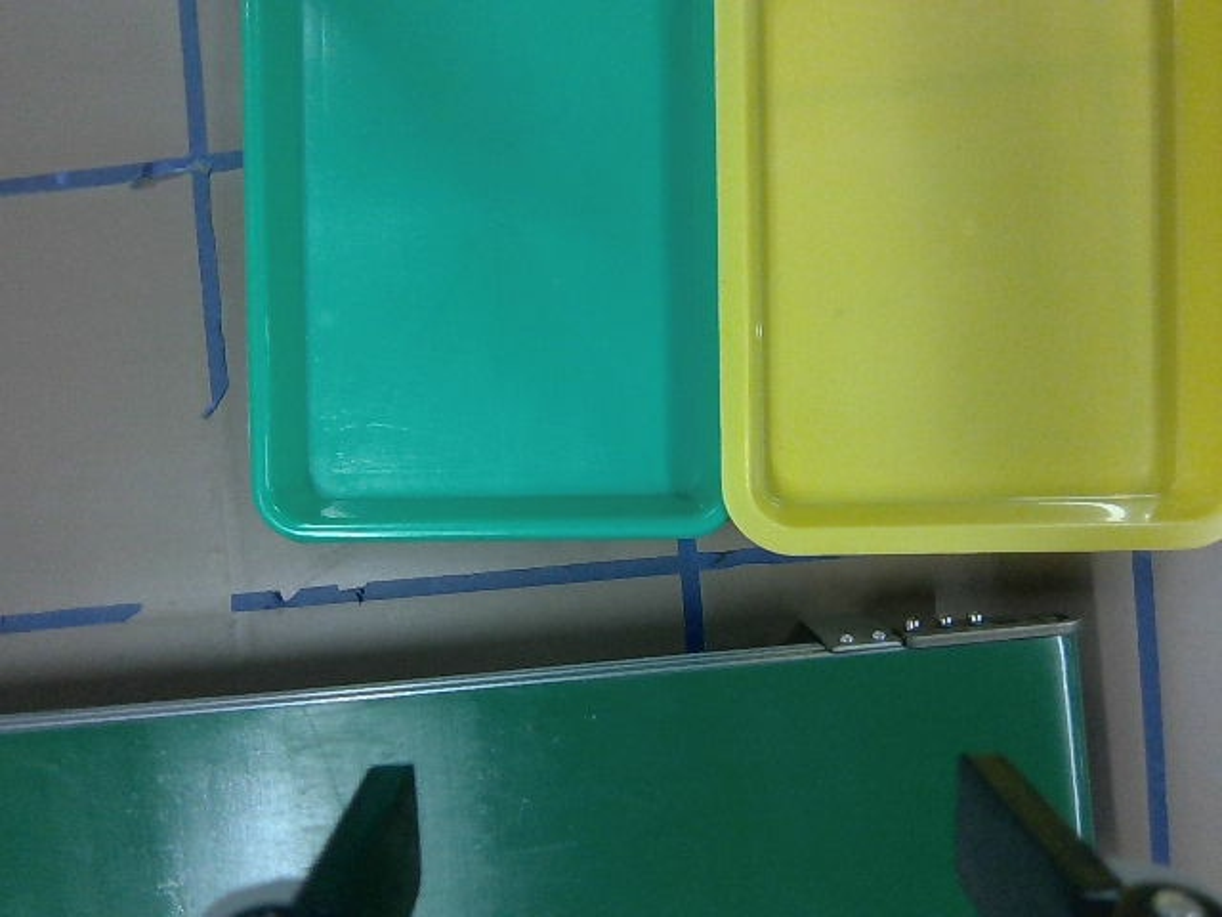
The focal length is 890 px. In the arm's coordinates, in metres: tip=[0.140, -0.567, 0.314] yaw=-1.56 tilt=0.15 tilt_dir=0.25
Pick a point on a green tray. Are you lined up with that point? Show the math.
Green tray: at (482, 190)
Where the gripper would land: (662, 589)
Gap right in the image ≈ -0.090 m
Gap up in the image ≈ 0.213 m
Image right, in the arm's axes = (cos(yaw), sin(yaw)) = (cos(-1.56), sin(-1.56)) = (0.011, -1.000)
Image up, in the arm's axes = (-sin(yaw), cos(yaw)) = (1.000, 0.011)
Move = gap right × image right + gap up × image up = -0.090 × (0.011, -1.000) + 0.213 × (1.000, 0.011) = (0.212, 0.092) m
Target = tip + move = (0.140, -0.567) + (0.212, 0.092) = (0.352, -0.475) m
Length of the move = √(0.212² + 0.092²) = 0.231 m
Lined up (within 0.02 m)? 0.231 ≥ 0.02, so no
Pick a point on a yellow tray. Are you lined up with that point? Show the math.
Yellow tray: at (974, 190)
Where the gripper would land: (662, 589)
Gap right in the image ≈ 0.167 m
Gap up in the image ≈ 0.204 m
Image right, in the arm's axes = (cos(yaw), sin(yaw)) = (cos(-1.56), sin(-1.56)) = (0.011, -1.000)
Image up, in the arm's axes = (-sin(yaw), cos(yaw)) = (1.000, 0.011)
Move = gap right × image right + gap up × image up = 0.167 × (0.011, -1.000) + 0.204 × (1.000, 0.011) = (0.206, -0.165) m
Target = tip + move = (0.140, -0.567) + (0.206, -0.165) = (0.346, -0.732) m
Length of the move = √(0.206² + (-0.165)²) = 0.264 m
Lined up (within 0.02 m)? 0.264 ≥ 0.02, so no
